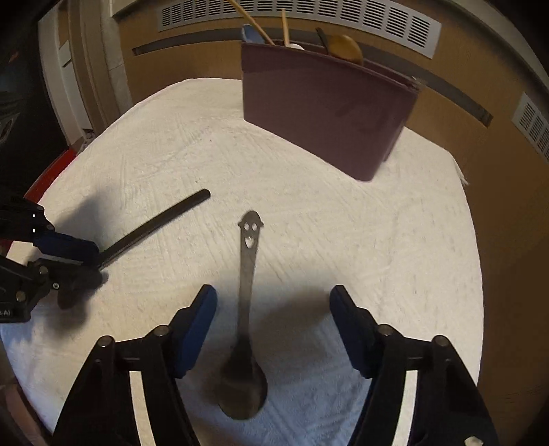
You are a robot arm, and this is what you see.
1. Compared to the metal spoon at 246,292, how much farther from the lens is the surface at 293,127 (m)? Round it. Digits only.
0.07
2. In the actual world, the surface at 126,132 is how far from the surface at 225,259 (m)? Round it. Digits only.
0.26
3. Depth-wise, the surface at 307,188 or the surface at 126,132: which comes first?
surface at 307,188
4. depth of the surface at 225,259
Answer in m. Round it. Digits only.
0.14
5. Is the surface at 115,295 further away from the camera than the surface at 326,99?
no
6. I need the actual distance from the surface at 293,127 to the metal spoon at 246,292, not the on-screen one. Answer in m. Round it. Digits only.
0.17
